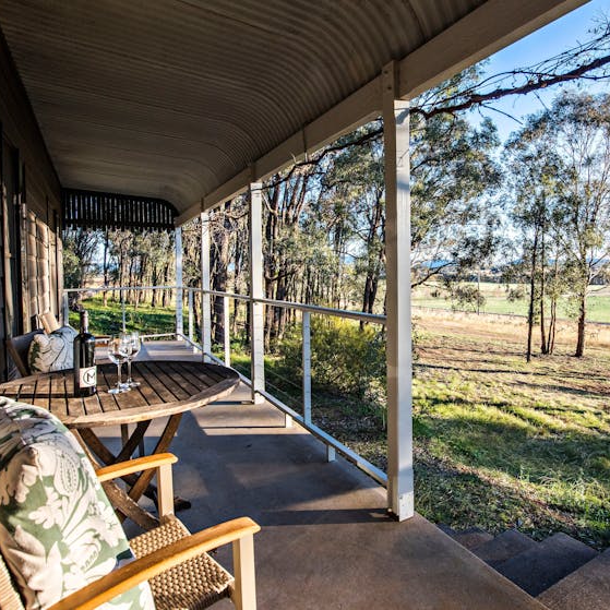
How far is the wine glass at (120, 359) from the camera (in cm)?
223.4
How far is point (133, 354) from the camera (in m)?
2.27
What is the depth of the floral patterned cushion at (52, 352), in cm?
302.9
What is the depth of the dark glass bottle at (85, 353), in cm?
199.3
